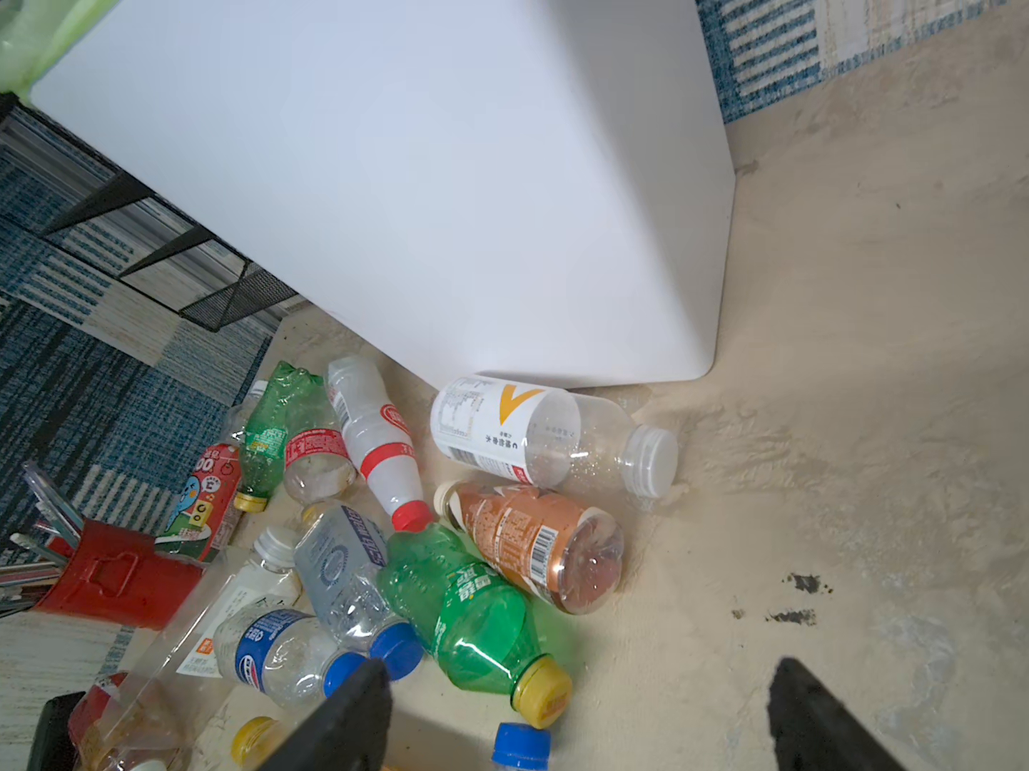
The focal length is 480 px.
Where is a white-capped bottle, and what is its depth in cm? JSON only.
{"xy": [553, 438], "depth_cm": 32.4}
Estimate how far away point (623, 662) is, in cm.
28.2
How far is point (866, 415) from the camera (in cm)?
27.8
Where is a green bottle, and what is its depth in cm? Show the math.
Pixel: (467, 610)
Edge pixels: (400, 531), (554, 720)
Apparent span = √((554 - 400)² + (720 - 531)²) = 244 px
Real span ≈ 15.6 cm
Depth = focal length · real span / apparent span = 480 · 15.6 / 244 = 30.7 cm
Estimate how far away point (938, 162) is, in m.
0.327
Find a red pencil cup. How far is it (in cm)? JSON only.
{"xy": [120, 583], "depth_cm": 49.7}
